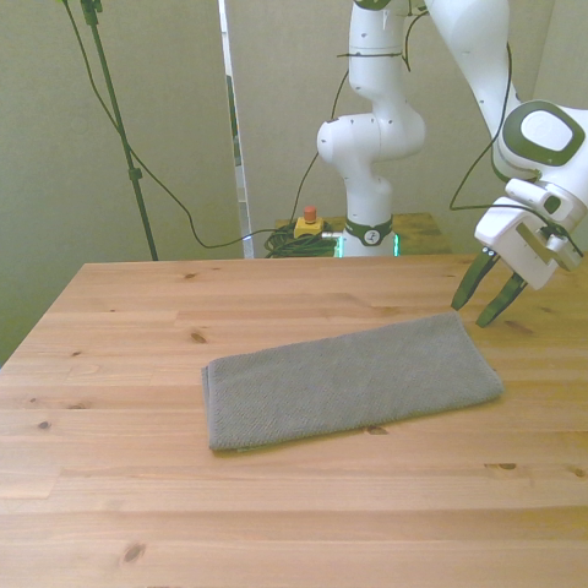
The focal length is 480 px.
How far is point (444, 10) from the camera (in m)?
0.736
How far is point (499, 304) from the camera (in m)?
0.772
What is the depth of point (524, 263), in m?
0.728
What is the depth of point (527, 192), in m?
0.663
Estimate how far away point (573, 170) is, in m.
0.680
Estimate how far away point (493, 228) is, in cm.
66.7
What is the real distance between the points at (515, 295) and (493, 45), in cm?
39.7
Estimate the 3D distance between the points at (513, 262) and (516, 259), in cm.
0.7
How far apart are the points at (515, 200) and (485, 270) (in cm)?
10.4
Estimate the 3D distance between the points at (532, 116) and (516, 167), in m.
0.080
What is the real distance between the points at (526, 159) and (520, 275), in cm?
18.2
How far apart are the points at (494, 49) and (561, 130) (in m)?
0.199
